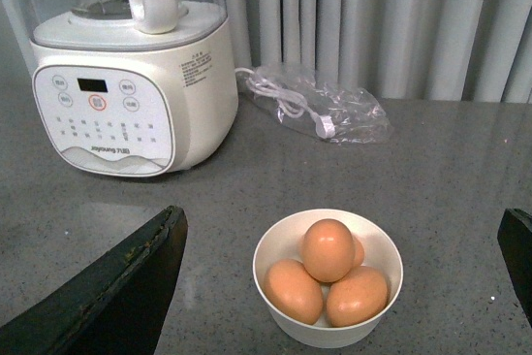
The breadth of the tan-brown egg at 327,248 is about 1.6 inches.
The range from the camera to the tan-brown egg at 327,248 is 11.1 inches.
